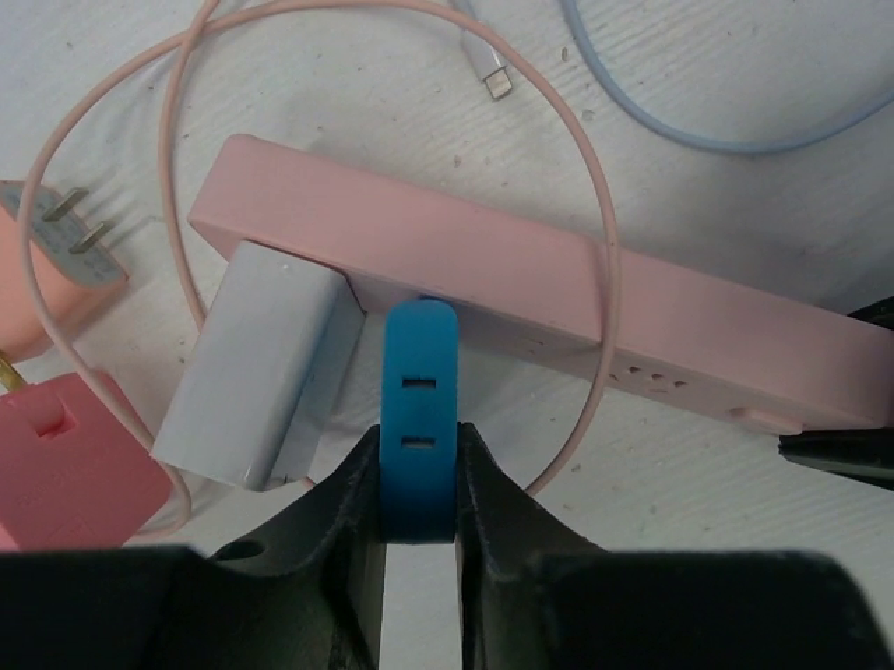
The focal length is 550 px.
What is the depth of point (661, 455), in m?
0.188
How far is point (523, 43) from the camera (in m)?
0.161
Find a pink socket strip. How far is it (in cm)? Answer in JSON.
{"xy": [713, 348], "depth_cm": 13.1}
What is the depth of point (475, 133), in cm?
16.8
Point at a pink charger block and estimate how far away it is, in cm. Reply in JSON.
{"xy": [81, 485], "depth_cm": 16.4}
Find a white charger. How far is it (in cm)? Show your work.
Pixel: (256, 394)
Edges: (222, 481), (307, 261)
Apparent size = sqrt((307 - 222)**2 + (481 - 261)**2) = 236 px
Actual size ~ 5.3 cm
Depth = focal length * actual size / apparent size = 550 * 5.3 / 236 = 12.4 cm
